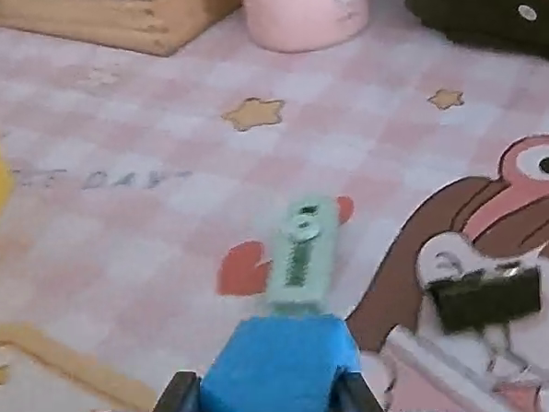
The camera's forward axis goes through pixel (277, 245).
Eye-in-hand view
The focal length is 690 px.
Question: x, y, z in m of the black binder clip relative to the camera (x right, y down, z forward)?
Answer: (0.083, 0.030, 0.249)

